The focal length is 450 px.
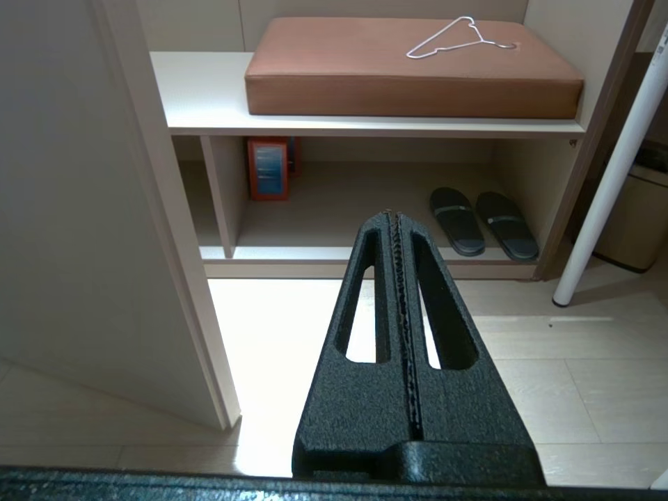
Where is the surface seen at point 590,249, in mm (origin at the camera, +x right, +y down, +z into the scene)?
(579, -3, 998)

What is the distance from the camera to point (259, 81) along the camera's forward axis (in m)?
0.93

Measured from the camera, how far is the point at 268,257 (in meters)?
1.20

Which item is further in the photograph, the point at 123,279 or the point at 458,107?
the point at 458,107

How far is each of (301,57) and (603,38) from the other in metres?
0.61

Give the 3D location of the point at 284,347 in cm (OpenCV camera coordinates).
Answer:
(-11.6, 22.2, 103.7)

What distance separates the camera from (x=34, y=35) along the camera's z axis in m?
0.44

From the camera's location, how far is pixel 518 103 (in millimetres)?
940

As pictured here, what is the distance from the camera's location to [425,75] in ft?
2.99

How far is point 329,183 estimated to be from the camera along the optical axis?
143.6 cm

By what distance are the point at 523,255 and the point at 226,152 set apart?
2.621ft

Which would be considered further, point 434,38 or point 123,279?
point 434,38

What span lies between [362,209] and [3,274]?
871 millimetres

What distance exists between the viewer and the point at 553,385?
94.9 centimetres

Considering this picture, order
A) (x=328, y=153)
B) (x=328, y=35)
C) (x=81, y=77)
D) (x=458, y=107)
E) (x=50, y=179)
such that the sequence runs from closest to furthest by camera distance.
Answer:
(x=81, y=77), (x=50, y=179), (x=458, y=107), (x=328, y=35), (x=328, y=153)

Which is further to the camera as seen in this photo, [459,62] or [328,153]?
[328,153]

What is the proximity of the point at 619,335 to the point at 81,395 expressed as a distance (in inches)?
47.76

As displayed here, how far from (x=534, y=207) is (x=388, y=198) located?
0.42 meters

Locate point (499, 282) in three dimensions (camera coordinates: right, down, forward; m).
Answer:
(0.438, 0.085, 1.185)

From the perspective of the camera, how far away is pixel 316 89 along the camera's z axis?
3.062ft

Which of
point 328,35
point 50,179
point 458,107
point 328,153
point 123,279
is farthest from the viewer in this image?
point 328,153

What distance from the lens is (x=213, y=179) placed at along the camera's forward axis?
3.437 feet

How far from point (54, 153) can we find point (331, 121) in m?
0.55
